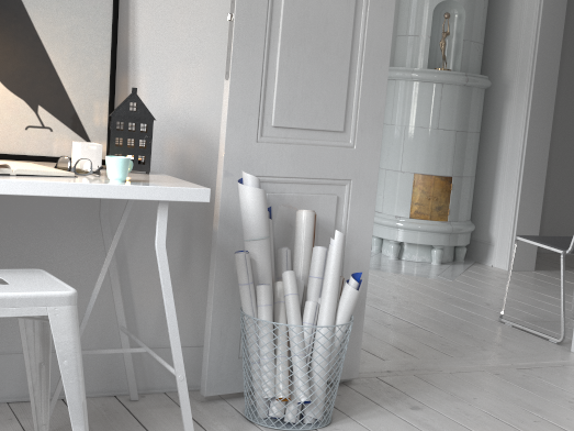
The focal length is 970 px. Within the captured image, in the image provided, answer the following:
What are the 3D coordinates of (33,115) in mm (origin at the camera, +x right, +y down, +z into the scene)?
(-762, -299, 2990)

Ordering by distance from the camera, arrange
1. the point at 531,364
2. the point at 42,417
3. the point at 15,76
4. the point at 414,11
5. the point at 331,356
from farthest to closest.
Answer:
the point at 414,11, the point at 531,364, the point at 331,356, the point at 15,76, the point at 42,417

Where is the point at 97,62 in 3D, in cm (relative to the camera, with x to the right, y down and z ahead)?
(-59, -47, 306)

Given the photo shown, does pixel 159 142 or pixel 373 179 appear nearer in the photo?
pixel 159 142

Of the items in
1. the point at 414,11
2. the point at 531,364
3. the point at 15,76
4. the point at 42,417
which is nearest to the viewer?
the point at 42,417

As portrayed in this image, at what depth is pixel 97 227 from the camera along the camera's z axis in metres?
3.20

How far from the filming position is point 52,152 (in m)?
3.02

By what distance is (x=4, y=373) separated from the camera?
314 cm

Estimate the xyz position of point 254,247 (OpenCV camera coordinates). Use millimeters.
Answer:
(-105, 105, 3150)

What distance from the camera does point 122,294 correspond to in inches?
129

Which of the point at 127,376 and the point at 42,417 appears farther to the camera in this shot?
the point at 127,376

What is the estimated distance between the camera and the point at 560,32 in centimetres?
671

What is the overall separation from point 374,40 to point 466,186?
3.49 meters

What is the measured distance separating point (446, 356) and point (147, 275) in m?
1.52

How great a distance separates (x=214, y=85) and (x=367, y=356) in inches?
55.9

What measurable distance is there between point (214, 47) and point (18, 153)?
0.75m

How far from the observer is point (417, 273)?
6.37m

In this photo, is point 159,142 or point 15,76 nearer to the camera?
point 15,76

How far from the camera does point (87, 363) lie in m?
3.25

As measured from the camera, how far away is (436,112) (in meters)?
6.63

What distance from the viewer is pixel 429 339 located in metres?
4.50

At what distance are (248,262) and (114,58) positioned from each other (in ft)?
2.49

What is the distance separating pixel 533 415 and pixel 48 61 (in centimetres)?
204
